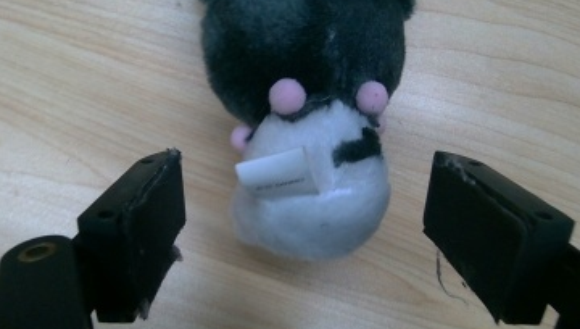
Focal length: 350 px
Please identify which of the spot at [566, 255] and the small plush toy at pixel [306, 70] is nearest the camera. Format: JSON
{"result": "spot at [566, 255]"}
Which one is closer up, the spot at [271, 108] or the spot at [522, 57]? Format: JSON
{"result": "spot at [271, 108]"}
How far does the spot at [488, 136] lie from the point of view of this shot (centimeters)? Format: JSON
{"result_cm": 16.1}
In terms of depth, which comes first from the camera: the spot at [401, 66] or the spot at [152, 194]? Format: JSON
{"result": "spot at [152, 194]"}
What distance is the spot at [227, 23] from the camera at (centimeters)? Format: JSON
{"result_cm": 10.3}
